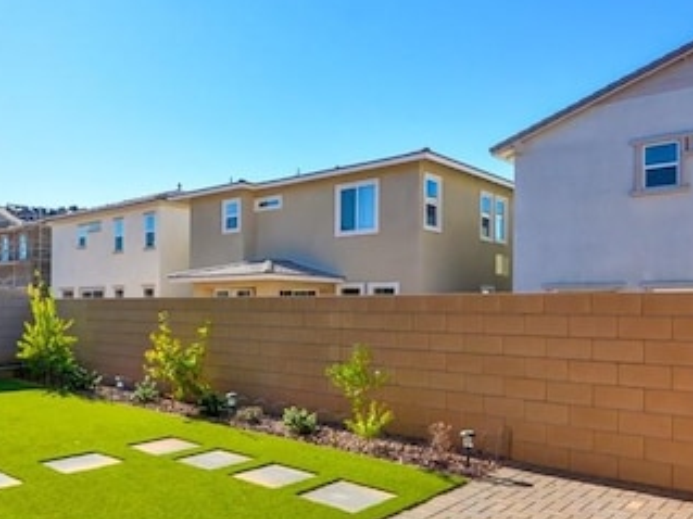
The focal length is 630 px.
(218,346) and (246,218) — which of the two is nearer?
(218,346)

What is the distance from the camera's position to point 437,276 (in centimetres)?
1622

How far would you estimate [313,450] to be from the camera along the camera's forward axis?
305 inches

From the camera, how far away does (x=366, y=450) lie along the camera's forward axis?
7.82 meters

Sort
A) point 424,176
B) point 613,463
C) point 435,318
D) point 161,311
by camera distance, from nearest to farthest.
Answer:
point 613,463
point 435,318
point 161,311
point 424,176

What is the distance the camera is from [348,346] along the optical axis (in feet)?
29.8

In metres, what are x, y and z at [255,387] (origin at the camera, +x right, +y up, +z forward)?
(-1.54, -2.14, 10.26)

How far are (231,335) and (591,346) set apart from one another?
19.5ft

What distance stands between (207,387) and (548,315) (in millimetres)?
5890

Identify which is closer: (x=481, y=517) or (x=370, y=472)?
(x=481, y=517)

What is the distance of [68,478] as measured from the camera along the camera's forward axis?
611cm

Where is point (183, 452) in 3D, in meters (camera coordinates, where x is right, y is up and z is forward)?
(-2.00, -2.36, 7.42)

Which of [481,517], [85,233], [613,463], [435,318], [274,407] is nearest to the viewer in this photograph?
[481,517]

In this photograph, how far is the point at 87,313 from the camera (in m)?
13.8

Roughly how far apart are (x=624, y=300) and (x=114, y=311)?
10.1 m

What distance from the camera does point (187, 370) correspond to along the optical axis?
1053cm

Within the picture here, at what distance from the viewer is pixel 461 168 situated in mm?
16966

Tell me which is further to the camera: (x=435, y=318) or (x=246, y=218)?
(x=246, y=218)

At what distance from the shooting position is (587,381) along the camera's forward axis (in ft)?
22.8

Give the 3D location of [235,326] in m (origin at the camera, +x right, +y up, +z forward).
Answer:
(-1.94, -1.17, 10.64)

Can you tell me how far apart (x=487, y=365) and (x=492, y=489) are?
1.70m

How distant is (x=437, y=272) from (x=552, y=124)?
4368 mm

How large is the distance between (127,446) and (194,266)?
13.1 m
